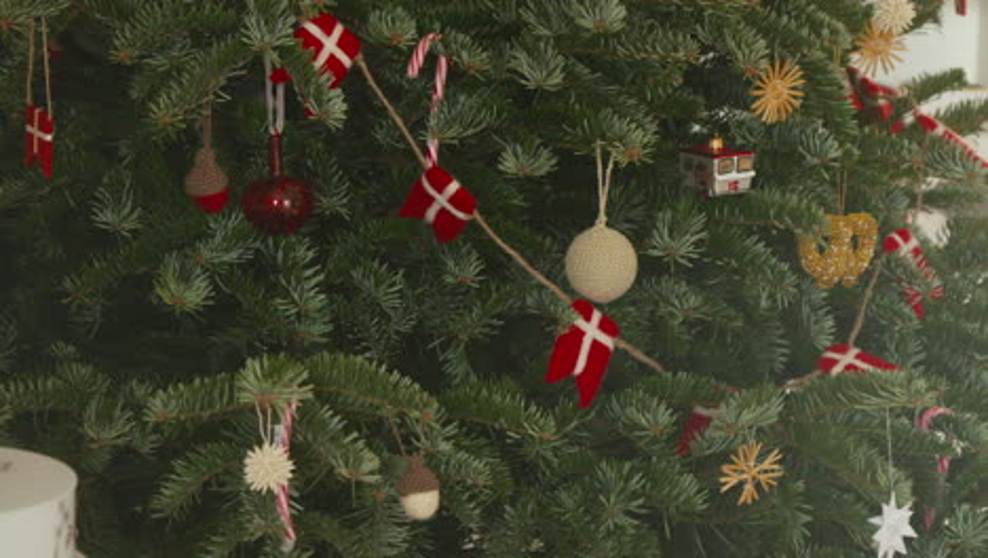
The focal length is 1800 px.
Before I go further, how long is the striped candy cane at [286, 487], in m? 0.12
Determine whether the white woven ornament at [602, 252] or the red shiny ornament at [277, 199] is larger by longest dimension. white woven ornament
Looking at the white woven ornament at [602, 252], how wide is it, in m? 0.06
